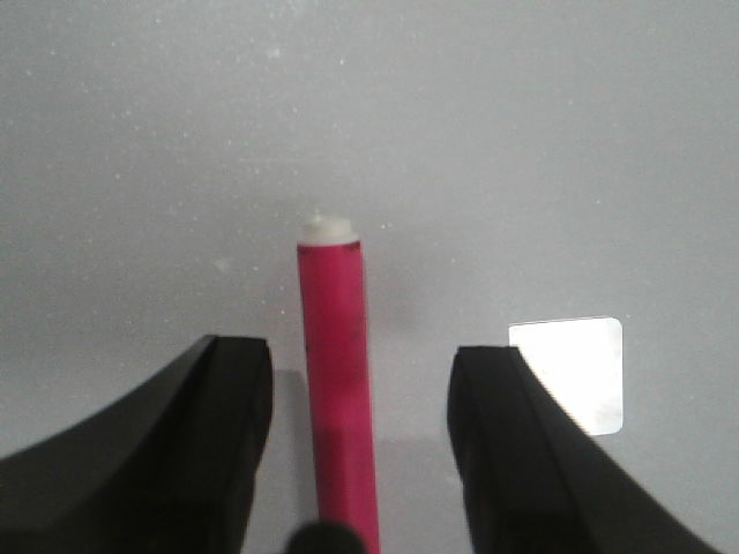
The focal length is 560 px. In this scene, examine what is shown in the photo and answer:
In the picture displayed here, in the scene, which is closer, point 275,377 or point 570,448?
point 570,448

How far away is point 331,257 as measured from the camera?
131mm

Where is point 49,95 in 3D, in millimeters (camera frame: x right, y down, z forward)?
(-78, -38, 139)

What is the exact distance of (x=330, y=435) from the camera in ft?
0.46

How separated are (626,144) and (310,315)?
9.5 centimetres

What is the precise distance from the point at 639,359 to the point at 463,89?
8.9 centimetres

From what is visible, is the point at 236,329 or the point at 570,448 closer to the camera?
the point at 570,448

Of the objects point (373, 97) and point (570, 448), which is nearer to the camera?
point (570, 448)

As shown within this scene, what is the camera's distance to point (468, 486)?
0.09m

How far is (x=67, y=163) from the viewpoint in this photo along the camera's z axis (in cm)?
14.1

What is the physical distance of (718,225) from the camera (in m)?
0.16

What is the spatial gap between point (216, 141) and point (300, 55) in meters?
0.03

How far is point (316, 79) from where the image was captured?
143mm

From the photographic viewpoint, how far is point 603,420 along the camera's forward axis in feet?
0.52

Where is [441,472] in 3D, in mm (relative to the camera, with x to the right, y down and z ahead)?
(20, 61, 157)

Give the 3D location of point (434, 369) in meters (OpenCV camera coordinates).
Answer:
(0.017, 0.032, 0.154)

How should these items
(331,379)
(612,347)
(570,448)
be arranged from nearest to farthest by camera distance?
(570,448) → (331,379) → (612,347)

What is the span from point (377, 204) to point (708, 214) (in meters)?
0.09

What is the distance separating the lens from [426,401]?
0.15m

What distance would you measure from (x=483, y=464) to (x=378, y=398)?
7.2 cm

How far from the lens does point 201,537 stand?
7.2cm

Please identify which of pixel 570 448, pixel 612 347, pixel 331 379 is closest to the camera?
pixel 570 448
